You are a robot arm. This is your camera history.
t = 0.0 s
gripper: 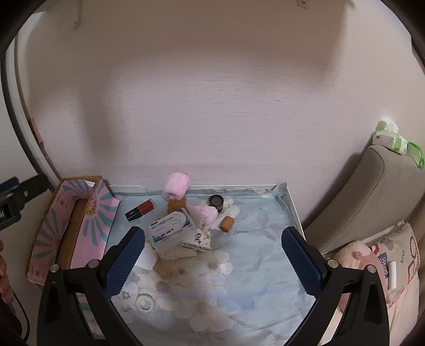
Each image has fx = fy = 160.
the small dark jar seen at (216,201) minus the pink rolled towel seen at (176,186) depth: 2.3 in
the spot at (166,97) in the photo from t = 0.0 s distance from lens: 9.7 in
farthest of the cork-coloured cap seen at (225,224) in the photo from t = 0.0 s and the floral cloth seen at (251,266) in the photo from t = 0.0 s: the cork-coloured cap
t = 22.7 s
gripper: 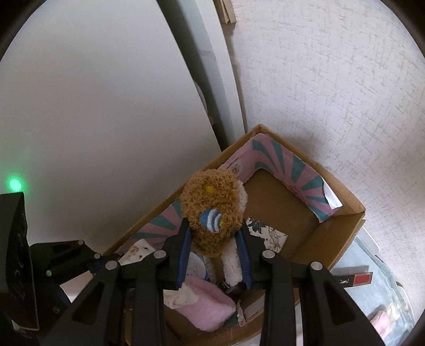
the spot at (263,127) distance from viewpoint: 7.2 in
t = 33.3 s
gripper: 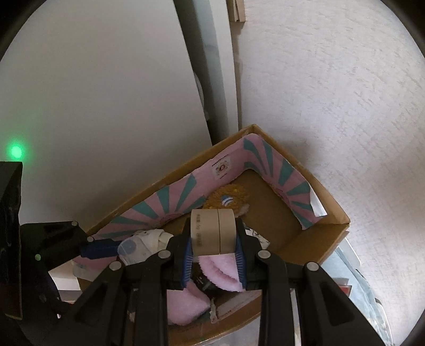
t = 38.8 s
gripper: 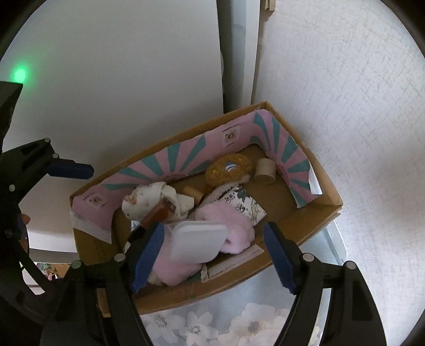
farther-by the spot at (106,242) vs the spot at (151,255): 5.7 in
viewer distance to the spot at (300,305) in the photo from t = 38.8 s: 1.7 in
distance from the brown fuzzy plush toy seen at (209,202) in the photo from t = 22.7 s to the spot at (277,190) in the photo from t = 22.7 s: 6.5 in
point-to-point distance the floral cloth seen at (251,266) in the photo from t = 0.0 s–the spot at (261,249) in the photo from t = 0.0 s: 1.8 in
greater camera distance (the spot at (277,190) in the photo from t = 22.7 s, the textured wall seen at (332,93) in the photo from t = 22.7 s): the spot at (277,190) in the photo from t = 22.7 s
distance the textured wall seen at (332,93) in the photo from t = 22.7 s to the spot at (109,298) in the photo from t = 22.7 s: 7.9 in
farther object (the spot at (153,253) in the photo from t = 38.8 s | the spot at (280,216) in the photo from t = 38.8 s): the spot at (280,216) in the photo from t = 38.8 s
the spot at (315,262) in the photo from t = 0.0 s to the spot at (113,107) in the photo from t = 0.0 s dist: 13.4 in
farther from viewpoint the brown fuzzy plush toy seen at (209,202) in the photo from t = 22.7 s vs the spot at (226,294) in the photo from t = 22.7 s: the spot at (226,294) in the photo from t = 22.7 s
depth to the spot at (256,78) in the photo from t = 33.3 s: 6.3 in
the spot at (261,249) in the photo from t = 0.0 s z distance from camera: 13.2 in
